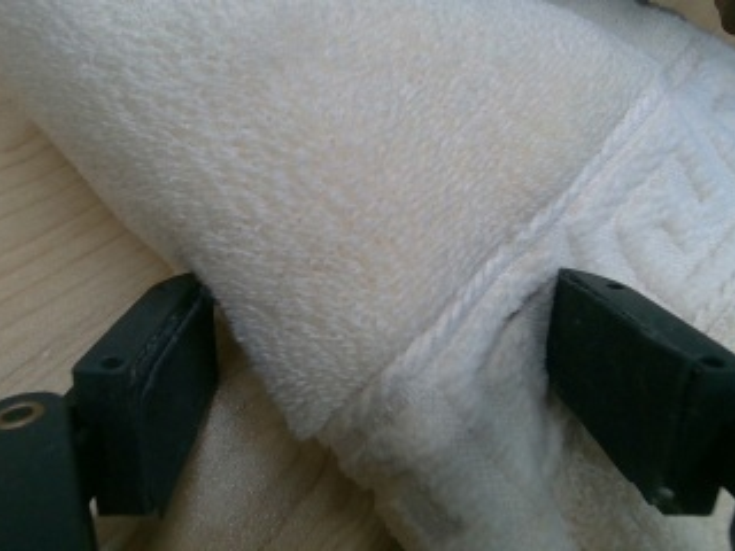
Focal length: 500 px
Which of pixel [671, 354] and pixel [504, 324] is at the front, depth-wise?
Answer:
pixel [671, 354]
Estimate depth: the towel at [359, 207].
Answer:
3.4 inches
Judging from the image, how far is the towel at [359, 207] from pixel [354, 334]?
Answer:
0.9 inches
